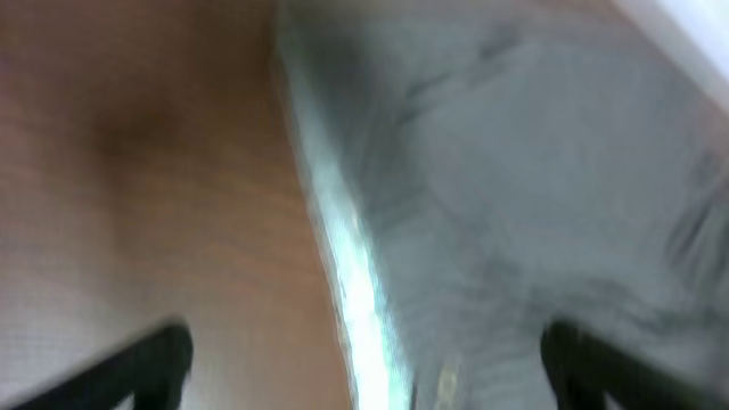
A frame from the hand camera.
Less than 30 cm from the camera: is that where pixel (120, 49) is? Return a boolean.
True

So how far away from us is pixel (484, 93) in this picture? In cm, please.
Pixel (484, 93) sits about 23.8 cm away.

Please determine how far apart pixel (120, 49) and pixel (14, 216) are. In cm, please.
I'd say 7.2 cm.

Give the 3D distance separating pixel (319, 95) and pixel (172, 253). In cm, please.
My estimate is 10.0 cm.

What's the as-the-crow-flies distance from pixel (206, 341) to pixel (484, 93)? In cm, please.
Around 21.2 cm, point to point.

